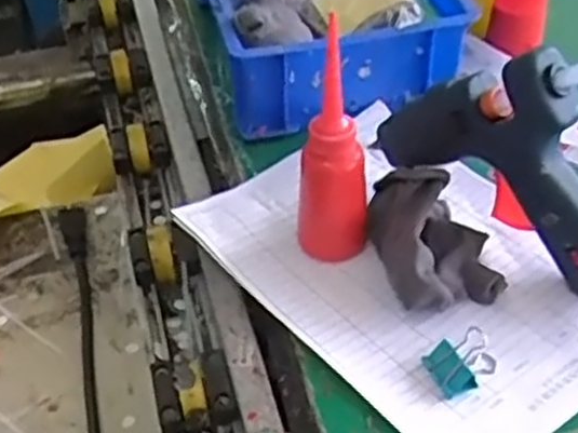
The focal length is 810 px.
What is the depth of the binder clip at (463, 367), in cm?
47.9
